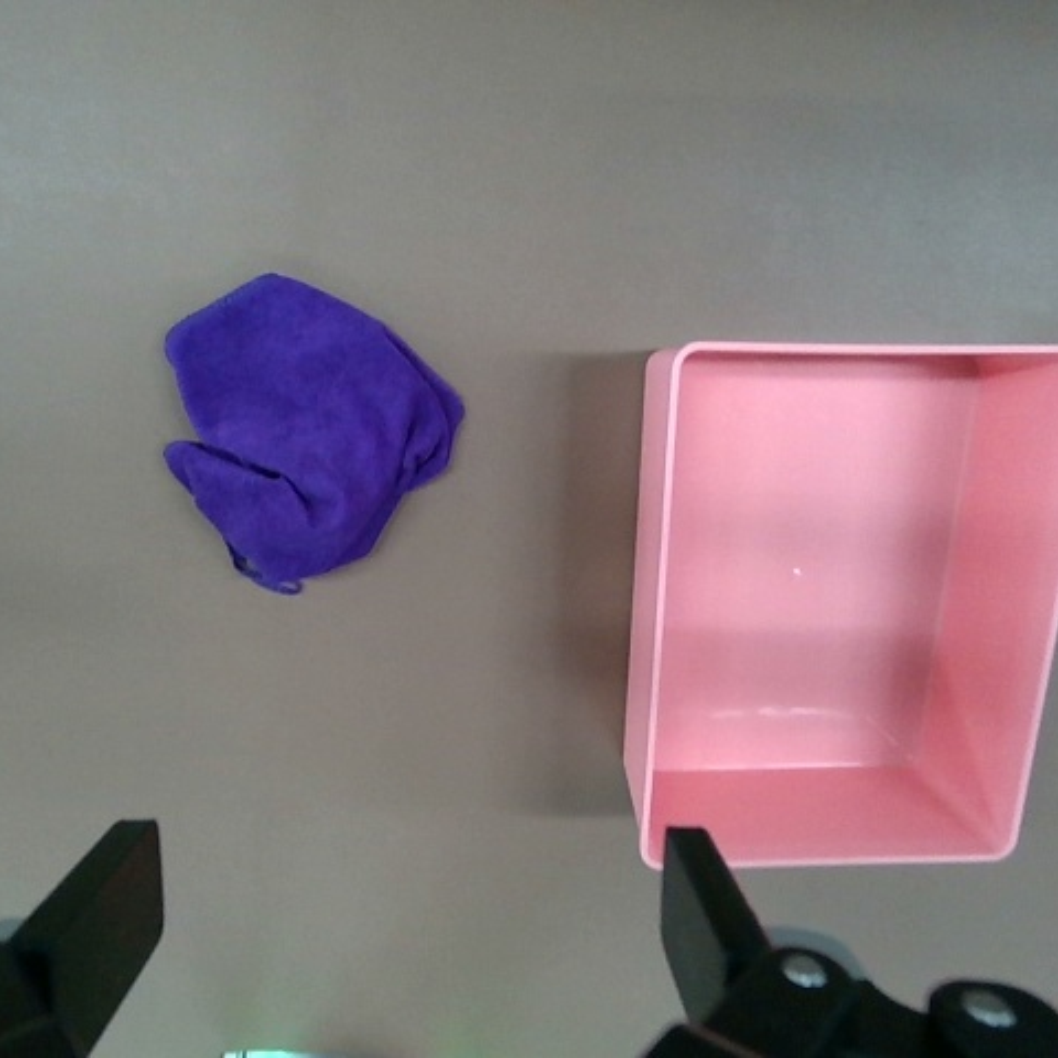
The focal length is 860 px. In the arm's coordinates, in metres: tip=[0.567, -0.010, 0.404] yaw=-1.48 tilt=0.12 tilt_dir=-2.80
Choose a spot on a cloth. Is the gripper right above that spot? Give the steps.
Cloth: at (309, 422)
Spot straight below the gripper: (435, 477)
Error right in the picture ≈ -0.077 m
Error up in the picture ≈ 0.040 m
Picture right, in the arm's axes = (cos(yaw), sin(yaw)) = (cos(-1.48), sin(-1.48)) = (0.091, -0.996)
Picture up, in the arm's axes = (-sin(yaw), cos(yaw)) = (0.996, 0.091)
Move = error right * picture right + error up * picture up = -0.077 * (0.091, -0.996) + 0.040 * (0.996, 0.091) = (0.033, 0.080) m
Target = tip + move = (0.567, -0.010) + (0.033, 0.080) = (0.600, 0.070) m
Length of the move = sqrt(0.033^2 + 0.080^2) = 0.087 m
Lined up (within 0.02 m)? 0.087 >= 0.02, so no
